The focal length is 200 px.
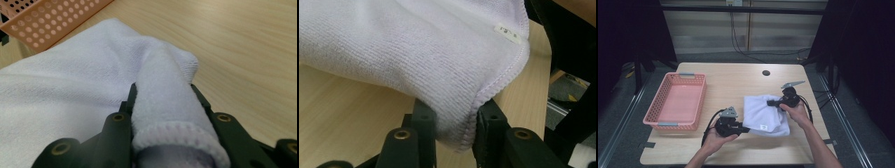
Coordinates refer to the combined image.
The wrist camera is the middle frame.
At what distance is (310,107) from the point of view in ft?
0.549

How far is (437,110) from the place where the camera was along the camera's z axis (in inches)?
3.51

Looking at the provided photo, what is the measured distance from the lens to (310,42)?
0.089m

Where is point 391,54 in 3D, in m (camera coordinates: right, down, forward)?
(-0.026, -0.014, 0.090)

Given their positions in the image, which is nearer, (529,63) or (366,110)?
(366,110)

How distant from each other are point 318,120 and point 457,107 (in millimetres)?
141

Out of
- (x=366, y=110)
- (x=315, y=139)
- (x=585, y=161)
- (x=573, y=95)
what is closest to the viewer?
(x=315, y=139)

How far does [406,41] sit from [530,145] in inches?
2.68

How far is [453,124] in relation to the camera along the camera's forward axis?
0.090 metres

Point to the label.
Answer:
(507, 32)

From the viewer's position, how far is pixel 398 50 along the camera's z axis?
0.091m

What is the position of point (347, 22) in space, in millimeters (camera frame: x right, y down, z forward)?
(-49, -31, 94)

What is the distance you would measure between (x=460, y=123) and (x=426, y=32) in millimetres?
48

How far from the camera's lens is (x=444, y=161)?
178 mm

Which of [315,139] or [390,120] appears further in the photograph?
[390,120]

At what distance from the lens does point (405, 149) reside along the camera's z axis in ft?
0.200

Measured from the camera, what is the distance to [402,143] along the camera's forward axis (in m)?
0.064

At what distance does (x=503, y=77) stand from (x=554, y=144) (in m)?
0.286
